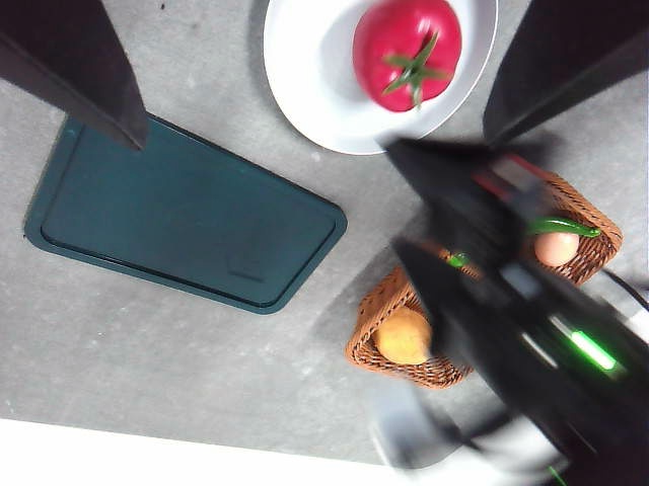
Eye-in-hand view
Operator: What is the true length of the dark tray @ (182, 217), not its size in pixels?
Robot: 26.7 centimeters
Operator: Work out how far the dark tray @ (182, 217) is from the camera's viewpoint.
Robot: 42.5 centimeters
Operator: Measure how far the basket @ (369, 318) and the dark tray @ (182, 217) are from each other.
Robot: 22.0 centimeters
